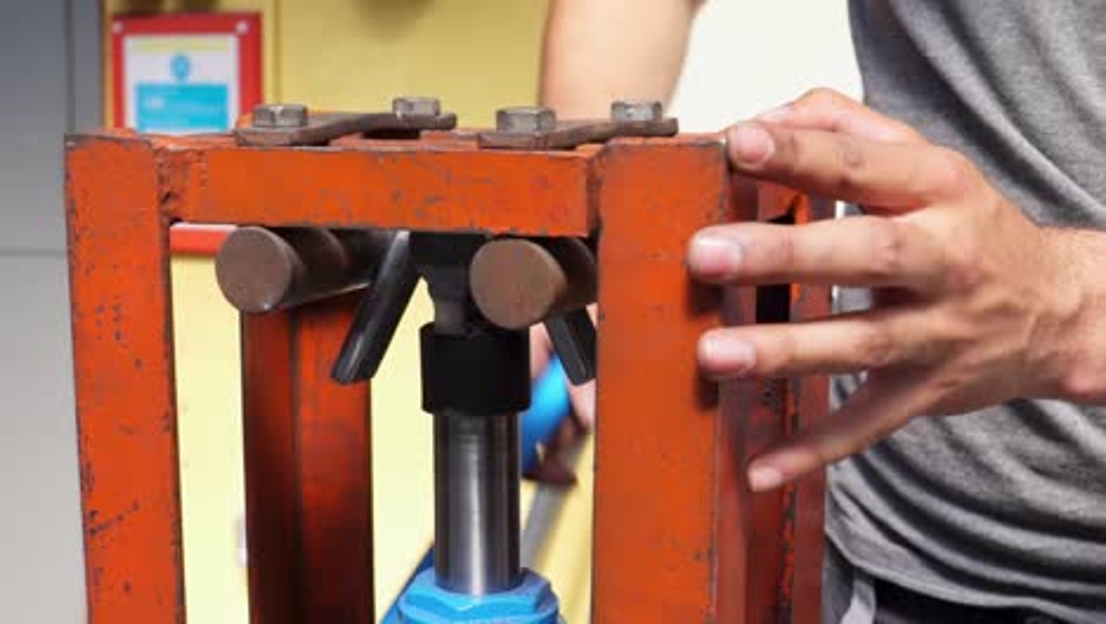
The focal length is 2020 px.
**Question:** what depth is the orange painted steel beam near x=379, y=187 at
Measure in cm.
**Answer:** 63.5 cm

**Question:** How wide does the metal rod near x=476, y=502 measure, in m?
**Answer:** 0.029 m

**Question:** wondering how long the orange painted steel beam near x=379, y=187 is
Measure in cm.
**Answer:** 13.2 cm

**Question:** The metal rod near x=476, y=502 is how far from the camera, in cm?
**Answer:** 72.6 cm

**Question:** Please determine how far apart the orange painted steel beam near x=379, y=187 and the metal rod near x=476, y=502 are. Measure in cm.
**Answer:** 14.3 cm

